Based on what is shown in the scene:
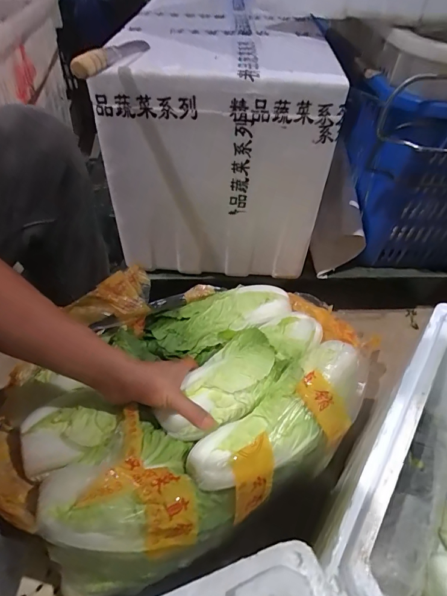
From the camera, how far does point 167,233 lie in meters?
0.73

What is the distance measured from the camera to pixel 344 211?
0.83 m

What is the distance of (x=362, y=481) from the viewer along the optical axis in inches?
15.05

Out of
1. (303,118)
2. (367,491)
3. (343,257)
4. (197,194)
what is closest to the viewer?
(367,491)

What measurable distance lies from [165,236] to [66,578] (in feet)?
1.83

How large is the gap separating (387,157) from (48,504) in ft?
2.37

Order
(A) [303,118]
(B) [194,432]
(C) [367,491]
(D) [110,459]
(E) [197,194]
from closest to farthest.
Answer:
(C) [367,491] → (D) [110,459] → (B) [194,432] → (A) [303,118] → (E) [197,194]

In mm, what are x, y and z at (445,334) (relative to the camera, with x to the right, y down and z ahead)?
(317, 52, 524)

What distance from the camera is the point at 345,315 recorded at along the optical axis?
95.5cm

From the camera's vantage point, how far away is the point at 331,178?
843 mm

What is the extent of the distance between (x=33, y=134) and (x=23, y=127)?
0.01 m

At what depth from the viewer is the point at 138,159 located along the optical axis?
0.62m

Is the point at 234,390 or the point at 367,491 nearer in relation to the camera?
the point at 367,491

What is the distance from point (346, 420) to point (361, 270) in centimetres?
44.8

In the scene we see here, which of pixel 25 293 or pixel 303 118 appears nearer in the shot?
pixel 25 293

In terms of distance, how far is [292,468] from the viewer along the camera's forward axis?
0.50m

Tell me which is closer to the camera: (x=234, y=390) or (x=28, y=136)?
(x=28, y=136)

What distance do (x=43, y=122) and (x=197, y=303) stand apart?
14.40 inches

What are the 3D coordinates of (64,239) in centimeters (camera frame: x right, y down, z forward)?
(-22.5, -8.2, 51.8)

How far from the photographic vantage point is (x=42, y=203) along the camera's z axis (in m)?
0.45

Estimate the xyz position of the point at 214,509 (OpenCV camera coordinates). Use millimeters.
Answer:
(-11, 257, 447)

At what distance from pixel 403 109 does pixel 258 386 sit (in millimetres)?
508

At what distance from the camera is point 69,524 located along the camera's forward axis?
1.256 feet
